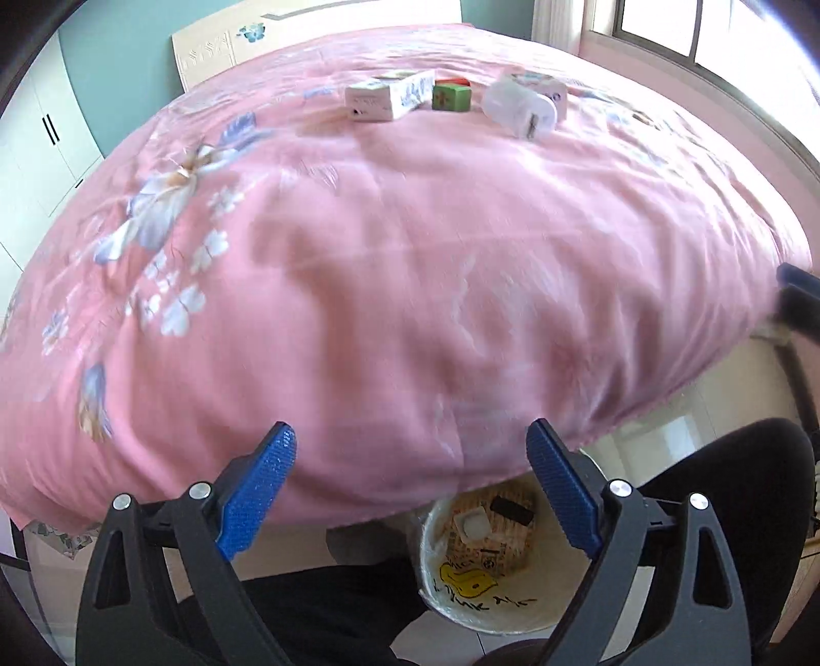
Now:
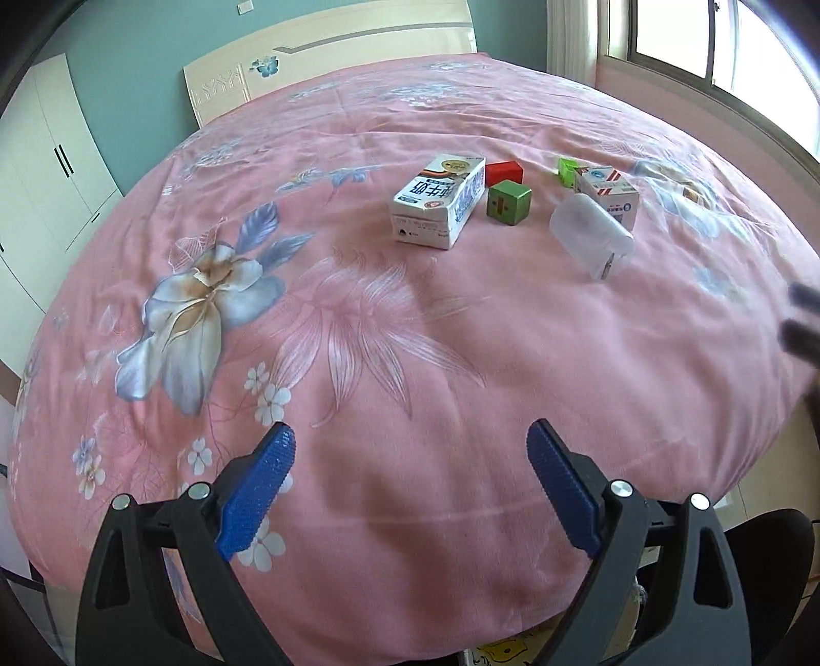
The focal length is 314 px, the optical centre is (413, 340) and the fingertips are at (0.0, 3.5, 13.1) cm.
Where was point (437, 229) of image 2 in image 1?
[381, 103]
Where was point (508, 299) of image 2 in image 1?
[435, 138]
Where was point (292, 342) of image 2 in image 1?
[253, 170]
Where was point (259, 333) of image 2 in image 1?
[226, 171]
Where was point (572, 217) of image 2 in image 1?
[499, 94]
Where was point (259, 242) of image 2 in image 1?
[237, 139]
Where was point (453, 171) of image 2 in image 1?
[404, 77]
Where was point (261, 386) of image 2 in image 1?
[221, 198]
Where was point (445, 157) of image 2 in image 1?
[400, 71]
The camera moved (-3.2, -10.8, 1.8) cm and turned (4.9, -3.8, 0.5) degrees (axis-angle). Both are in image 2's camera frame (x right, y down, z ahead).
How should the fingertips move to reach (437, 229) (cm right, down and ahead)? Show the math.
Match in image 1: (381, 103)
Lens distortion: too large to triangulate
Depth: about 22.0 cm
Right of the camera: about 1.7 cm
Down from the camera: about -8.2 cm
From the fingertips = (right, down, depth) - fingertips = (1.7, -8.2, 22.0) - (0.0, 3.5, 13.1) = (1.7, -11.7, 8.9) cm
Would the fingertips close on that exact spot? no
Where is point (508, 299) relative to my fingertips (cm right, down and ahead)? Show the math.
Match in image 1: (435, 138)
Lens distortion: too large to triangulate
Depth: about 19.5 cm
Right of the camera: about 6.1 cm
Down from the camera: about -2.7 cm
From the fingertips = (right, down, depth) - fingertips = (6.1, -2.7, 19.5) - (0.0, 3.5, 13.1) = (6.1, -6.2, 6.4) cm
Would the fingertips close on that exact spot? no
